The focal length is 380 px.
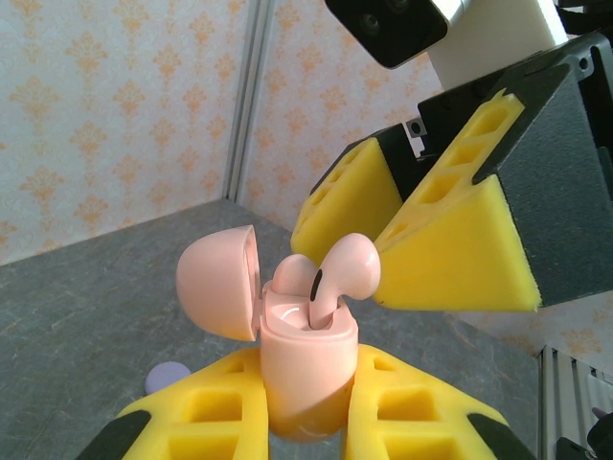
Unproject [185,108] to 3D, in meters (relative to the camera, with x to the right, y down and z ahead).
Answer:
(-0.223, -0.234, 0.718)

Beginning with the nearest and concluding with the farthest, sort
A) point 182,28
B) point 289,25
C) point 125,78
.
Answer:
point 125,78, point 182,28, point 289,25

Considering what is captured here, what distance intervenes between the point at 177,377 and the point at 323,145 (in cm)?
53.1

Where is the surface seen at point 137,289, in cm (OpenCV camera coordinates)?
(-23.9, 8.6, 54.6)

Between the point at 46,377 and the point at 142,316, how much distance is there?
5.02 inches

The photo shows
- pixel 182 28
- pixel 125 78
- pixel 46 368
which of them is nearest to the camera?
pixel 46 368

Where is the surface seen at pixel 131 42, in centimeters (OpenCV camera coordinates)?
(-26.3, -29.0, 57.6)

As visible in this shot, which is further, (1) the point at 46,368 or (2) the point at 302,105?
(2) the point at 302,105

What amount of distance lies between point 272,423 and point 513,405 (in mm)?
572

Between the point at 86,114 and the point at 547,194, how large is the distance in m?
0.637

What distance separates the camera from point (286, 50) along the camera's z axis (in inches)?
29.88

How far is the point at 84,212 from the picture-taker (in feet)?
2.065

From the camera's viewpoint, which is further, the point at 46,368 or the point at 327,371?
the point at 46,368

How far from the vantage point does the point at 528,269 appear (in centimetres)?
8.5

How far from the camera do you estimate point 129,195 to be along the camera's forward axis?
69.4 cm

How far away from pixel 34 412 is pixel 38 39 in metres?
0.442

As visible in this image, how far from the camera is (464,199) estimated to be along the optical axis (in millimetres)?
83

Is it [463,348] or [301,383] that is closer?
[301,383]

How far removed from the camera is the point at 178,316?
51.8 centimetres

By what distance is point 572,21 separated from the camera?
0.527ft

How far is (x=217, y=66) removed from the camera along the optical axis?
0.739 meters

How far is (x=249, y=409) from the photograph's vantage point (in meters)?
0.064

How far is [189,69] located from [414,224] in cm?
70.4
